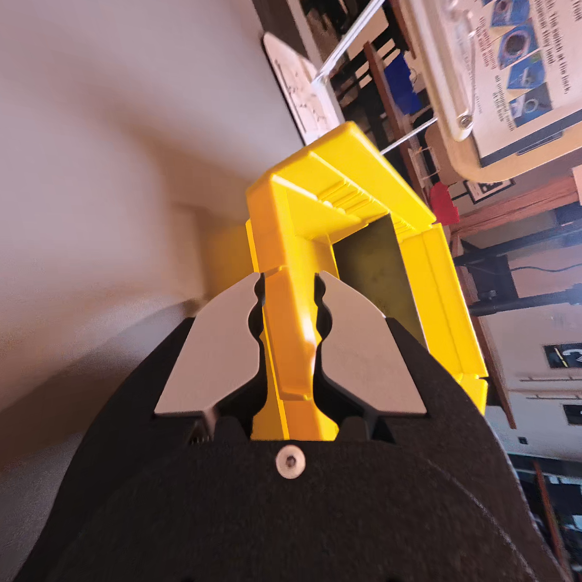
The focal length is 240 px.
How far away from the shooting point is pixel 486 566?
38mm

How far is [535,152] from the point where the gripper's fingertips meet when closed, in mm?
314

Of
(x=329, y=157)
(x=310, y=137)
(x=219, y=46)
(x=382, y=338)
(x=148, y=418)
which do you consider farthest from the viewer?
(x=310, y=137)

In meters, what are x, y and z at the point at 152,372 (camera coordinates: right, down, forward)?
(-0.041, 0.024, 0.073)

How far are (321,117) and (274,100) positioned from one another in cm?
9.5

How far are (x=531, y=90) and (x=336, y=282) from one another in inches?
12.44

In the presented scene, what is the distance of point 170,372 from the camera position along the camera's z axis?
73 mm

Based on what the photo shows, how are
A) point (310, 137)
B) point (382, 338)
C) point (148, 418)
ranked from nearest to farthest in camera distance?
point (148, 418) < point (382, 338) < point (310, 137)

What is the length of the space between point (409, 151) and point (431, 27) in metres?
1.283

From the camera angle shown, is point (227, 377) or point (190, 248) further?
point (190, 248)

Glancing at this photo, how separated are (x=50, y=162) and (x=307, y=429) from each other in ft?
0.601

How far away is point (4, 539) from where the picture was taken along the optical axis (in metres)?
0.081

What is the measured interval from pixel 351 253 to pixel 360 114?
1952 mm

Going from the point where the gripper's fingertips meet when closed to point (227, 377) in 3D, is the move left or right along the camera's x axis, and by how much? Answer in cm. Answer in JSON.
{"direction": "left", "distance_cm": 1.8}

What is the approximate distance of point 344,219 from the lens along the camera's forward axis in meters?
0.234

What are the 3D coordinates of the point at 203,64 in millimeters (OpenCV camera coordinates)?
(-75, -194, 210)

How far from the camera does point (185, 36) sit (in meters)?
0.202

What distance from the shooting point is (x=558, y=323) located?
3594 mm

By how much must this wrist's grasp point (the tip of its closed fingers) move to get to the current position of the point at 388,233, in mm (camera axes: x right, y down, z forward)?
(100, -51, 106)

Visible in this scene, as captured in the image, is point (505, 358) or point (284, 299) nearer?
point (284, 299)

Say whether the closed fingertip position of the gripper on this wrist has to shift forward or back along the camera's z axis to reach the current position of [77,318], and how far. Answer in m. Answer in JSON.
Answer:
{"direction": "back", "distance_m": 0.036}

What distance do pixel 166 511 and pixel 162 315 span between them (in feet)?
0.353

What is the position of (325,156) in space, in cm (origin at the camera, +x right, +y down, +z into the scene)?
(2.1, -8.2, 14.9)

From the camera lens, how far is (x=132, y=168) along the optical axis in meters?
0.143

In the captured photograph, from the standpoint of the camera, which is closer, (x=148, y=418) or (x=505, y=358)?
(x=148, y=418)

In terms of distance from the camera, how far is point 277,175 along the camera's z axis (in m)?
0.155

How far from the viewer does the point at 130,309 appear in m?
0.124
